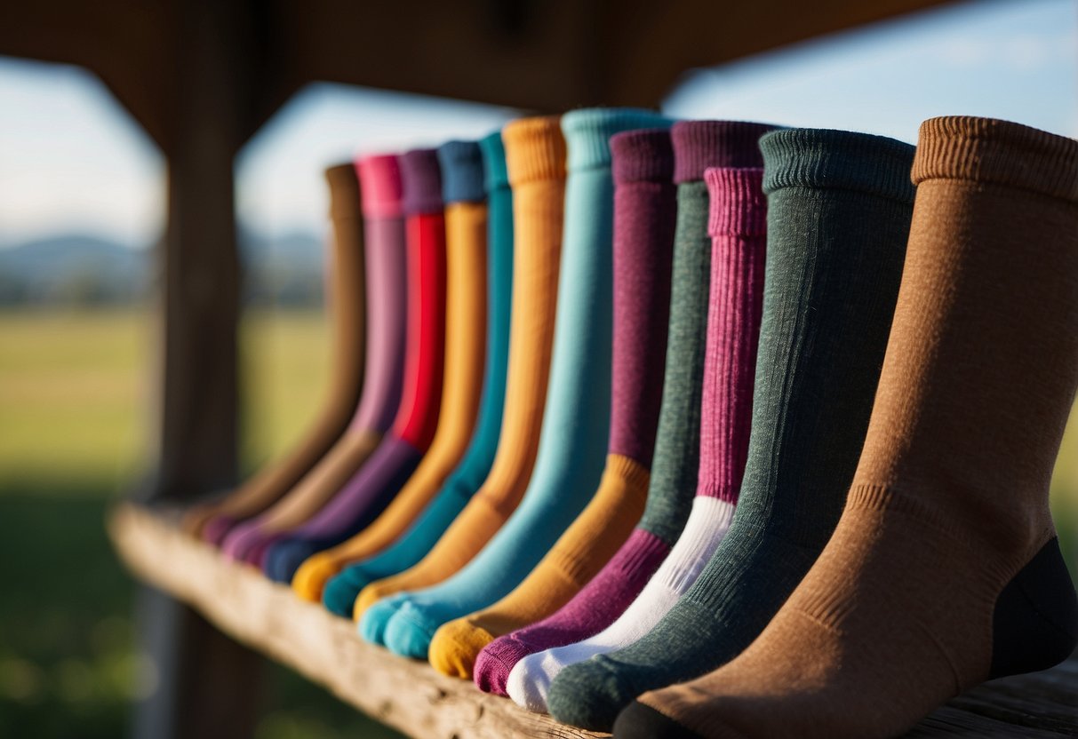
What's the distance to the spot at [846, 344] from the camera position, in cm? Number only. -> 96.0
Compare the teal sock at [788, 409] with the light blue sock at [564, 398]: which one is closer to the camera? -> teal sock
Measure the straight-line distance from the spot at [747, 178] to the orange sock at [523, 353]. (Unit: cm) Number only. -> 26.8
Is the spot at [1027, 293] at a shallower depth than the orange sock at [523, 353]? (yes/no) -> Yes.
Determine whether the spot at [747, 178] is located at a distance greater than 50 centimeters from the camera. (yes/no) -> Yes.
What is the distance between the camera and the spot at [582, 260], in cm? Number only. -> 114.0
